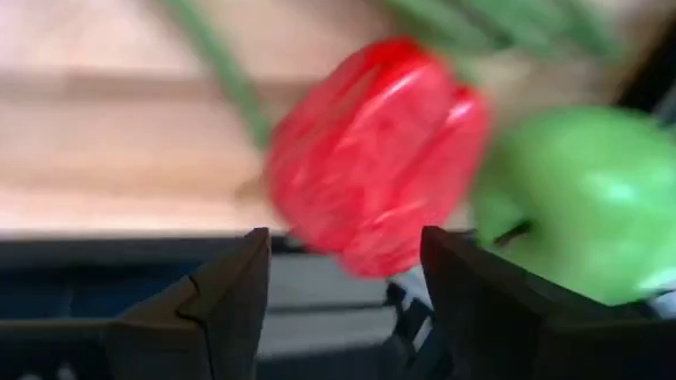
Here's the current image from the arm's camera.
Input: To keep a tool well away from the green apple located at <574, 196>, on which side of the red pepper located at <376, 147> should it wait, right or left in the image?
Output: Left
Input: Should a gripper that must stay clear of the red pepper located at <376, 147> avoid moving right from the green apple located at <574, 196>, as seen by the camera?
Output: No
